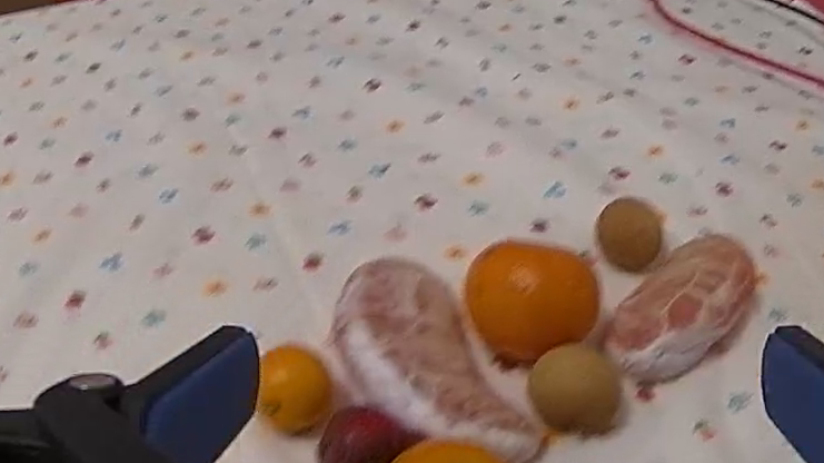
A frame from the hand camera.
**Which is horizontally closer to the image's right edge, the small orange fruit at <293, 377> or the brown fruit at <626, 232>?**
the brown fruit

**If the robot grabbed the brown fruit at <626, 232> when it meant to grab the small orange fruit at <293, 377>, did it err to the right or left?**
right

